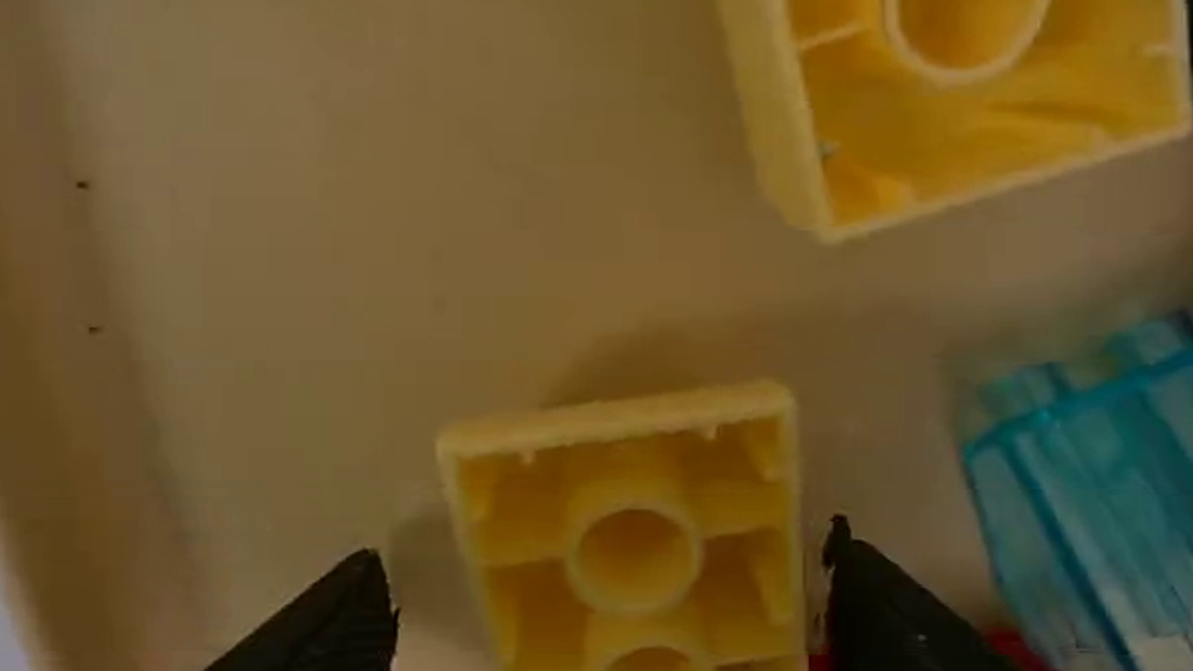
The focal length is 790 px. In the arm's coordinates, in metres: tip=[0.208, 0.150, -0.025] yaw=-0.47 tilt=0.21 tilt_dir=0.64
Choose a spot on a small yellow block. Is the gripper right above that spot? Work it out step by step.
Small yellow block: at (641, 669)
Where the gripper would land: (611, 589)
Error right in the picture: about 0.002 m
Error up in the picture: about 0.001 m
Picture right, in the arm's axes = (cos(yaw), sin(yaw)) = (cos(-0.47), sin(-0.47)) = (0.892, -0.453)
Picture up, in the arm's axes = (-sin(yaw), cos(yaw)) = (0.453, 0.892)
Move = error right * picture right + error up * picture up = 0.002 * (0.892, -0.453) + 0.001 * (0.453, 0.892) = (0.002, 0.000) m
Target = tip + move = (0.208, 0.150) + (0.002, 0.000) = (0.210, 0.150) m
Distance to move = sqrt(0.002^2 + 0.000^2) = 0.002 m
Lined up (within 0.02 m)? 0.002 < 0.02, so yes
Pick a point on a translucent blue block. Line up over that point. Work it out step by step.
Translucent blue block: at (1117, 500)
Where the gripper would land: (611, 589)
Error right in the picture: about 0.056 m
Error up in the picture: about 0.014 m
Picture right, in the arm's axes = (cos(yaw), sin(yaw)) = (cos(-0.47), sin(-0.47)) = (0.892, -0.453)
Picture up, in the arm's axes = (-sin(yaw), cos(yaw)) = (0.453, 0.892)
Move = error right * picture right + error up * picture up = 0.056 * (0.892, -0.453) + 0.014 * (0.453, 0.892) = (0.056, -0.013) m
Target = tip + move = (0.208, 0.150) + (0.056, -0.013) = (0.264, 0.137) m
Distance to move = sqrt(0.056^2 + (-0.013)^2) = 0.057 m
Lined up before the move (within 0.02 m)? 0.057 >= 0.02, so no
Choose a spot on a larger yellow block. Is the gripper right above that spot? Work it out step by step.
Larger yellow block: at (975, 13)
Where the gripper would land: (611, 589)
Error right in the picture: about 0.029 m
Error up in the picture: about 0.065 m
Picture right, in the arm's axes = (cos(yaw), sin(yaw)) = (cos(-0.47), sin(-0.47)) = (0.892, -0.453)
Picture up, in the arm's axes = (-sin(yaw), cos(yaw)) = (0.453, 0.892)
Move = error right * picture right + error up * picture up = 0.029 * (0.892, -0.453) + 0.065 * (0.453, 0.892) = (0.055, 0.045) m
Target = tip + move = (0.208, 0.150) + (0.055, 0.045) = (0.263, 0.195) m
Distance to move = sqrt(0.055^2 + 0.045^2) = 0.071 m
Lined up (within 0.02 m)? 0.071 >= 0.02, so no
